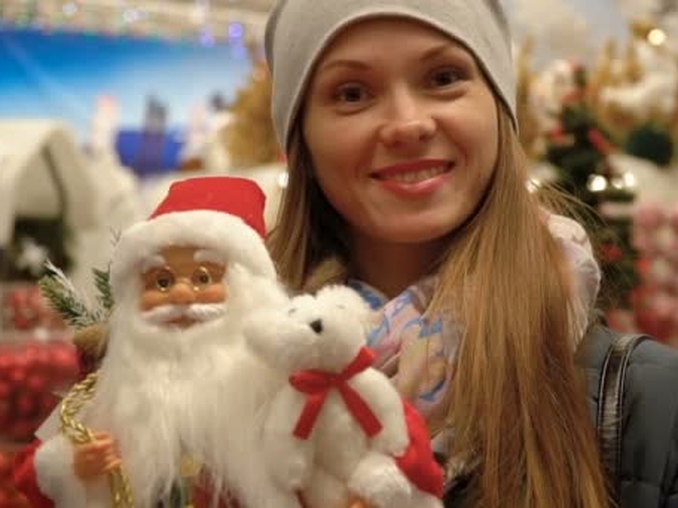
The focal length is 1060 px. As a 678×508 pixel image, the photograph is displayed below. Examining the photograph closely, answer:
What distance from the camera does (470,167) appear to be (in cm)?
123

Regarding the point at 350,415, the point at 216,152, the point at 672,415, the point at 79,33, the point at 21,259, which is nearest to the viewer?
the point at 350,415

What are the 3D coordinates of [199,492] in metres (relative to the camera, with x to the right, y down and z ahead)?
(-0.12, 0.21, 0.94)

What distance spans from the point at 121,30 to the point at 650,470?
261 inches

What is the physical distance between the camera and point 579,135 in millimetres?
3564

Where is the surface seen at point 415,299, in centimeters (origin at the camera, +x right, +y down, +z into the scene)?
(9, 5, 125)

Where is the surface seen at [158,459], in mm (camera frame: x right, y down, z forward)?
(-158, 180, 929)

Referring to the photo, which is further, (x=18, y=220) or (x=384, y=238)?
(x=18, y=220)

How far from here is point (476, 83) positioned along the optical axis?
1.23 metres

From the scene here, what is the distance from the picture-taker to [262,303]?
0.99 m

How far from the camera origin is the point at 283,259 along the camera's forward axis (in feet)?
4.65

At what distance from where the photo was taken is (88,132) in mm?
7177

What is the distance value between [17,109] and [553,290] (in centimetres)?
633

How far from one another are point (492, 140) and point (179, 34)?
6474 mm

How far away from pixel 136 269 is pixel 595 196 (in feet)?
9.13

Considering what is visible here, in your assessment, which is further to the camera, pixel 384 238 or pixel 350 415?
pixel 384 238

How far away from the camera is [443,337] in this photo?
1174mm

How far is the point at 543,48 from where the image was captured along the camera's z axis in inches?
183

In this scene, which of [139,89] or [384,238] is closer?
[384,238]

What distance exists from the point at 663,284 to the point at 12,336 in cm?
222

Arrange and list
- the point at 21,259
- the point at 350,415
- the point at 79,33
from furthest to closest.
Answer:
1. the point at 79,33
2. the point at 21,259
3. the point at 350,415

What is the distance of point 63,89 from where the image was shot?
711cm

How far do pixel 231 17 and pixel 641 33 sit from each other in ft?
12.3
